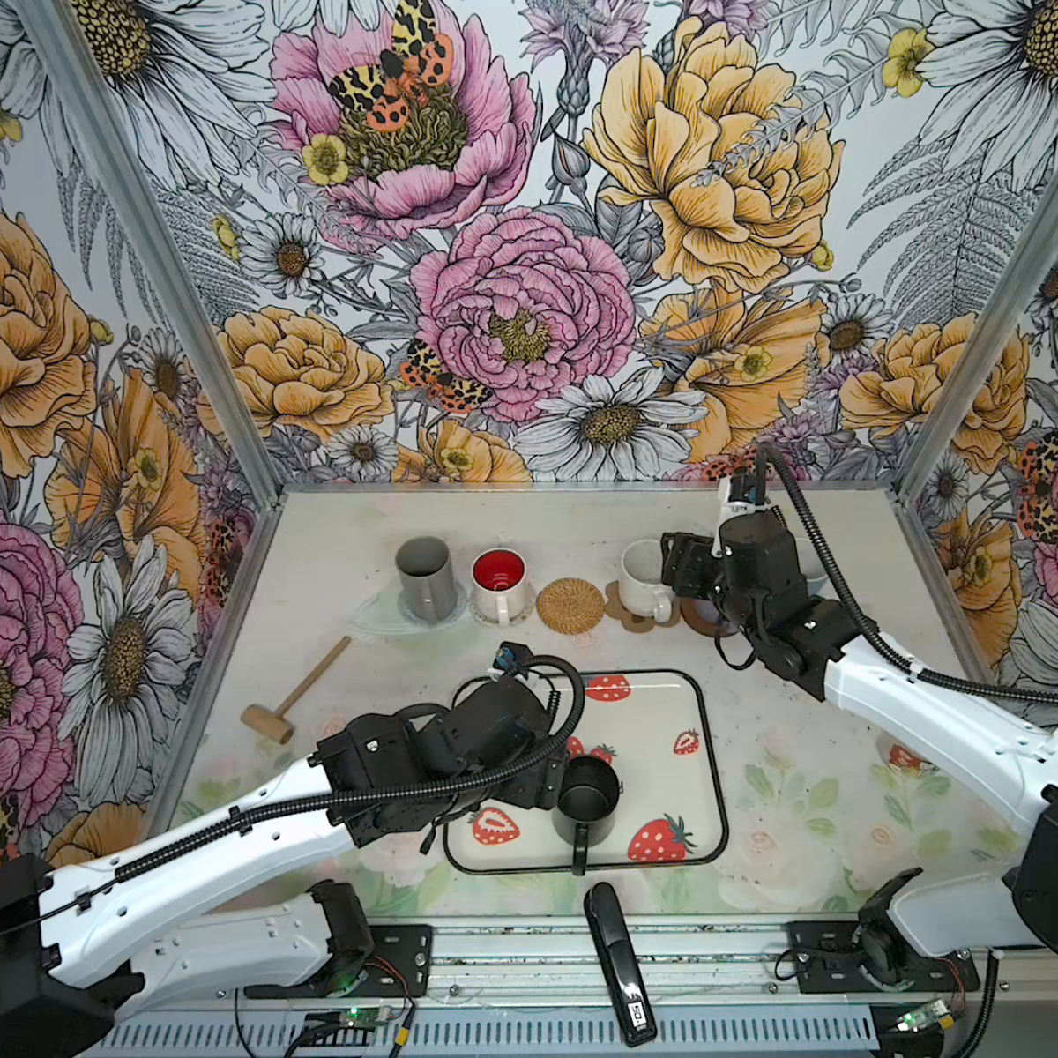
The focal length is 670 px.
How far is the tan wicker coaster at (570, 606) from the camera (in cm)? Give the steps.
Edges: (547, 584), (593, 629)
Actual span ≈ 10.8 cm
Span in the image = √((593 - 547)² + (629 - 584)²) = 64 px
Distance from the camera = focal length × actual span / span in the image = 670 × 10.8 / 64 = 113.1 cm
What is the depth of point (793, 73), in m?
0.801
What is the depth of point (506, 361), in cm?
108.5
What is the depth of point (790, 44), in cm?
78.0
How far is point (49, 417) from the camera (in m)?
0.744
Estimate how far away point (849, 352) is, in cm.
107.9
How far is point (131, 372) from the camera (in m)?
0.891
